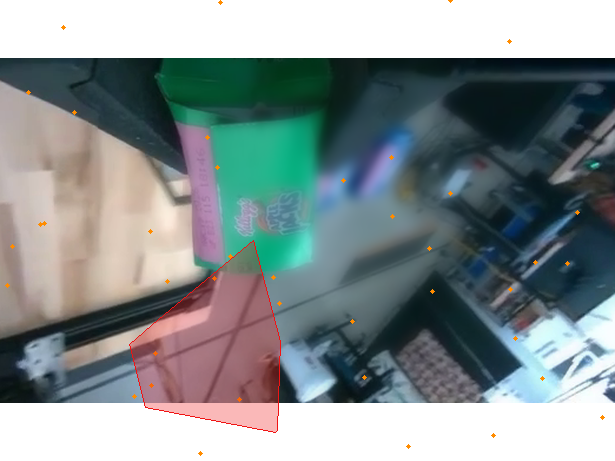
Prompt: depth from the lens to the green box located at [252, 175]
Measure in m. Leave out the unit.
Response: 0.1

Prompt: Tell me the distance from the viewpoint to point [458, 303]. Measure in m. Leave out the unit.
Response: 5.3

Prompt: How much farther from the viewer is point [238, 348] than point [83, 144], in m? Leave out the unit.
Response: 3.2

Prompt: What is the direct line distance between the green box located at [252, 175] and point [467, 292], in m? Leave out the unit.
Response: 5.8

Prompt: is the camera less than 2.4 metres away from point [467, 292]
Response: No.

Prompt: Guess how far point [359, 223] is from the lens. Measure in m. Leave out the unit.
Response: 3.2

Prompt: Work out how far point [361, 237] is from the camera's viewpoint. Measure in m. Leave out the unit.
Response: 3.4

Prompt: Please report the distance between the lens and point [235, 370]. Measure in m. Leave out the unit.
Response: 4.0

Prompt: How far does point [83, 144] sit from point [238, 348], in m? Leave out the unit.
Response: 3.5

